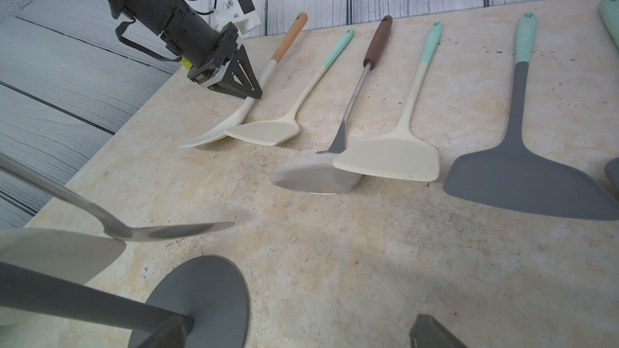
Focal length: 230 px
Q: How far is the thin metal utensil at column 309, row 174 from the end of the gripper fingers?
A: 173mm
